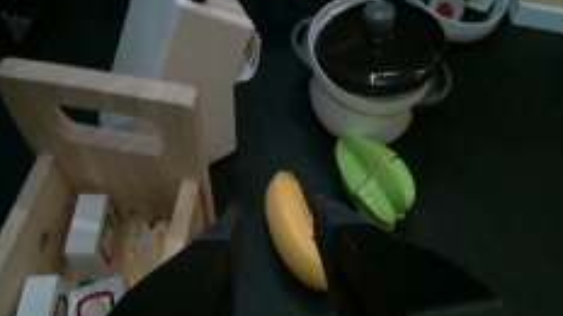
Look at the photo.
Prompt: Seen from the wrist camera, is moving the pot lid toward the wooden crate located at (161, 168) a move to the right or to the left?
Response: left

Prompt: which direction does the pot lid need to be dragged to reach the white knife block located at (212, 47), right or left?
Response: left

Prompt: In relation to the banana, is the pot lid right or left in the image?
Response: right

